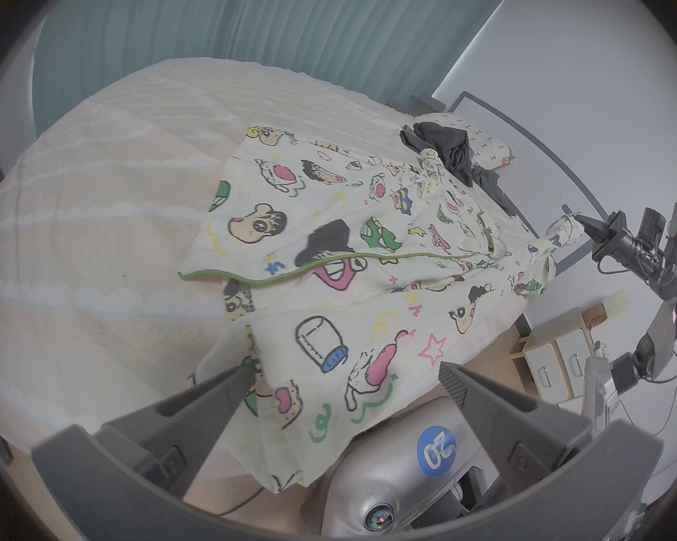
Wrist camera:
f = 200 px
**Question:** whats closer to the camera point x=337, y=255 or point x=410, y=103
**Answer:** Point x=337, y=255

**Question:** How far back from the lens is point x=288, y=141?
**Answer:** 224 mm

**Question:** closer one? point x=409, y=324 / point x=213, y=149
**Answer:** Point x=409, y=324

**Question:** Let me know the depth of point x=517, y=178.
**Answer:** 885 mm

